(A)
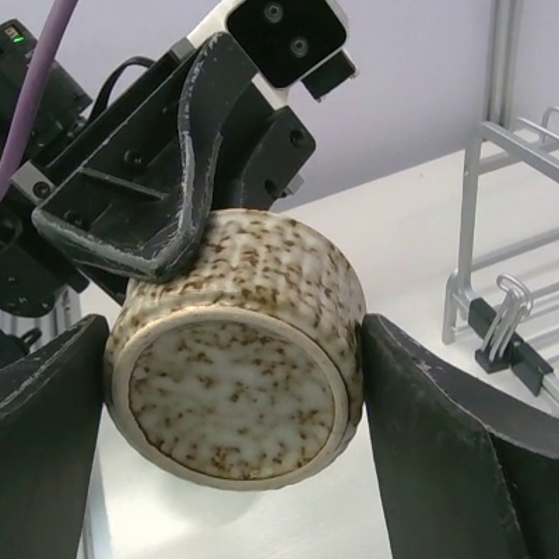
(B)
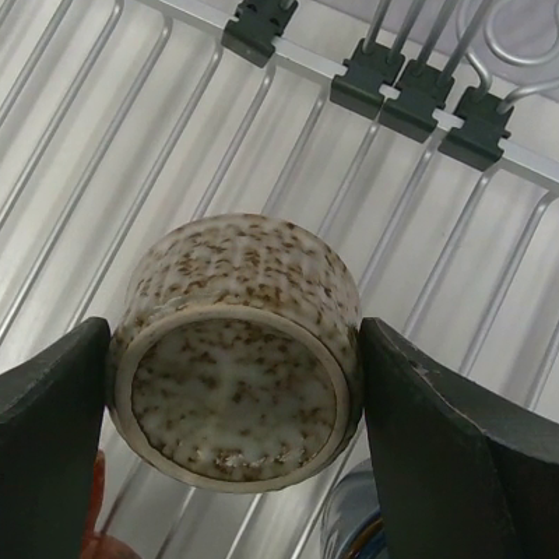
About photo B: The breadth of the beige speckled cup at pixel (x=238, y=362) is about 0.058 metres.
